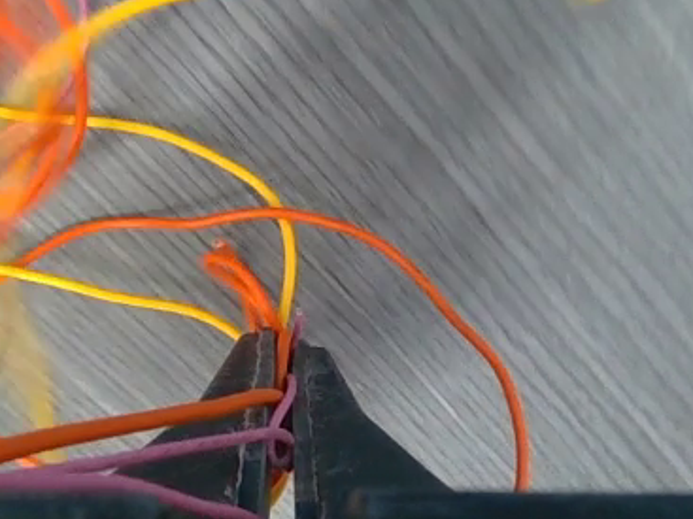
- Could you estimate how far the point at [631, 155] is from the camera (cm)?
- It's 16.3 centimeters away.
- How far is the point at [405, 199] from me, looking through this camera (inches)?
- Depth: 6.3 inches.
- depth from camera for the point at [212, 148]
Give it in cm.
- Maybe 15.3 centimeters.
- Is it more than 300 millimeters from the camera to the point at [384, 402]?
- no
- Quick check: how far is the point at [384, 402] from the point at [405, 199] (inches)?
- Roughly 1.8 inches in a straight line.
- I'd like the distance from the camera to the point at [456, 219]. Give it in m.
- Depth: 0.163 meters.
